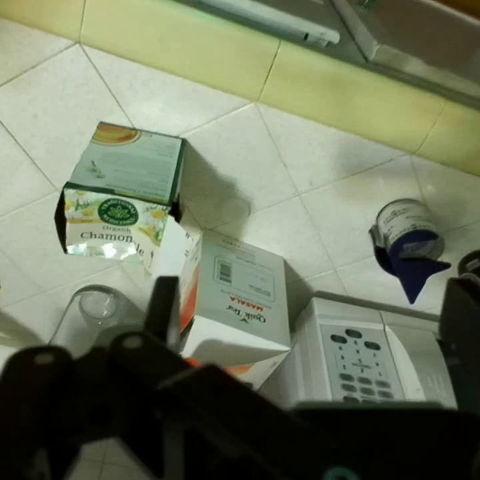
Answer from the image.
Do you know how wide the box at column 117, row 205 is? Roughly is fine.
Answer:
approximately 0.08 m
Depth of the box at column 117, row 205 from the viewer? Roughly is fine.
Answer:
approximately 0.36 m
